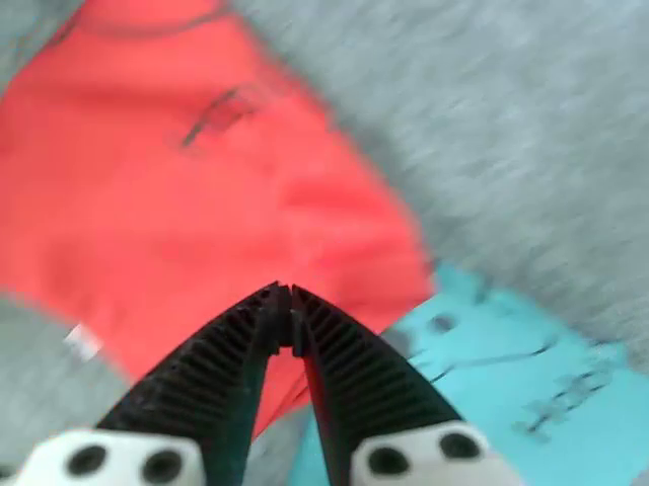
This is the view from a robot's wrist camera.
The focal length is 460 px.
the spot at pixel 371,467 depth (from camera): 74 mm
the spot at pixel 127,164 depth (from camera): 189 mm
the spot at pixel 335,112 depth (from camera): 185 mm
